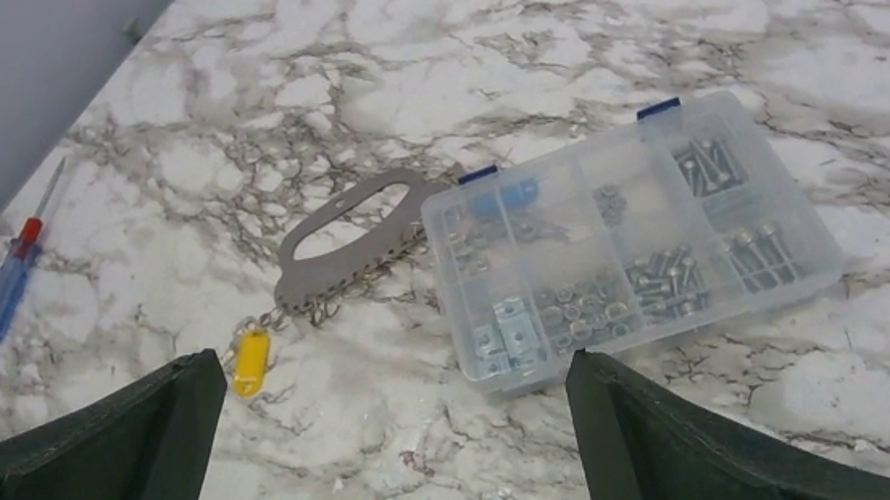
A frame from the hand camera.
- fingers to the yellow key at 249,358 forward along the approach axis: 0.167 metres
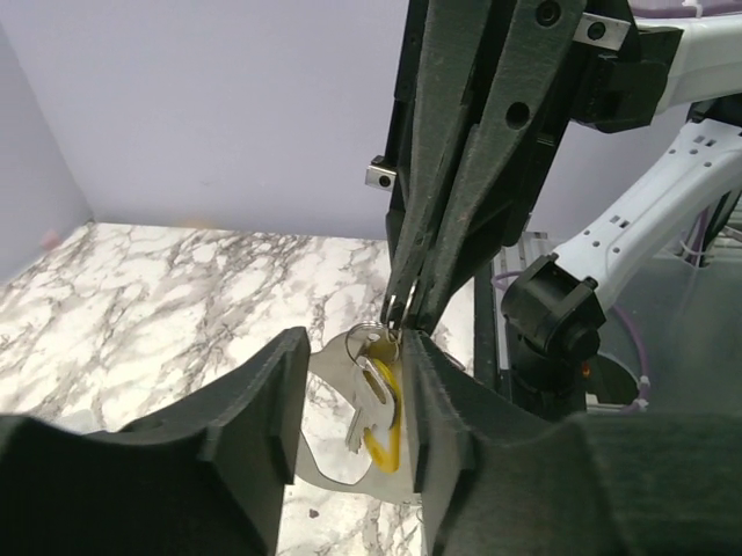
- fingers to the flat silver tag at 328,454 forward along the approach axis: 0.077 metres
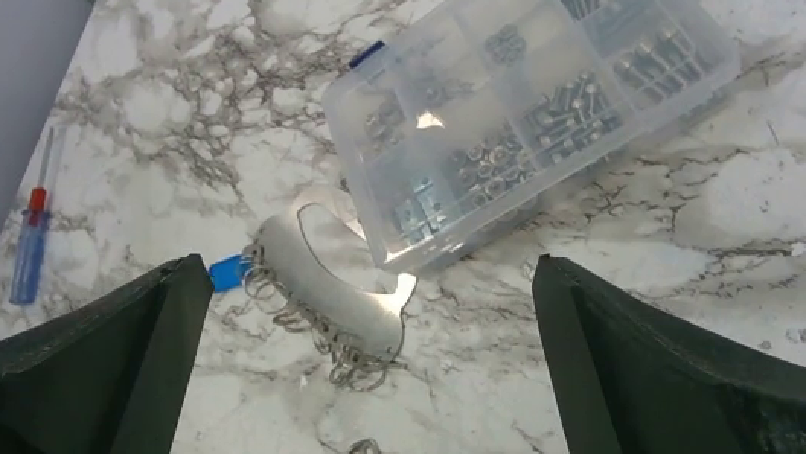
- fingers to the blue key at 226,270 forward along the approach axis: 0.158 metres
